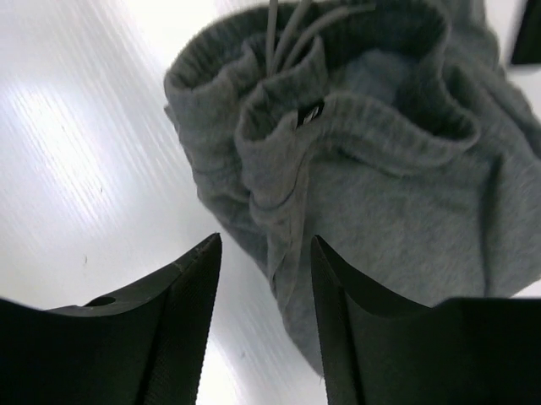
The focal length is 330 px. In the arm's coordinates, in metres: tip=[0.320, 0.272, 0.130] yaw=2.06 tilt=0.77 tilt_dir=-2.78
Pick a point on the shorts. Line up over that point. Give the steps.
Shorts: at (398, 168)
Where the gripper would land: (260, 228)
Error right in the image ~ 0.092 m
Error up in the image ~ 0.033 m
Image right, in the arm's axes = (cos(yaw), sin(yaw)) = (cos(2.06), sin(2.06)) = (-0.470, 0.883)
Image up, in the arm's axes = (-sin(yaw), cos(yaw)) = (-0.883, -0.470)
Move = error right * image right + error up * image up = 0.092 * (-0.470, 0.883) + 0.033 * (-0.883, -0.470) = (-0.072, 0.066) m
Goal = tip + move = (0.320, 0.272) + (-0.072, 0.066) = (0.248, 0.338) m
Distance to move = sqrt((-0.072)**2 + 0.066**2) = 0.098 m
Lined up before moving (within 0.02 m)? 0.098 >= 0.02, so no
